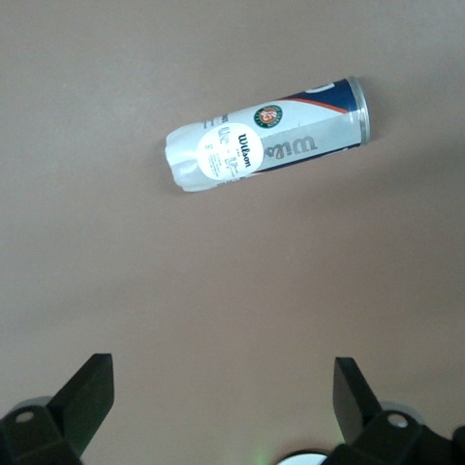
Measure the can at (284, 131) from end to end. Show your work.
True span ≈ 21.1 cm
Endpoints: (169, 164), (366, 108)
Span in pixels = sqrt((366 - 169)^2 + (164 - 108)^2) = 205 px
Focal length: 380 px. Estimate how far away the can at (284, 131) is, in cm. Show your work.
Distance from the camera = focal length * true span / span in pixels = 380 * 21.1 / 205 = 39.1 cm
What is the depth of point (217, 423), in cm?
60.8
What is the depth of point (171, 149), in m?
0.403
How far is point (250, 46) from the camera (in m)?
0.425
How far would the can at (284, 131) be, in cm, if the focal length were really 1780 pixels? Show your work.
Distance from the camera = focal length * true span / span in pixels = 1780 * 21.1 / 205 = 183.2 cm
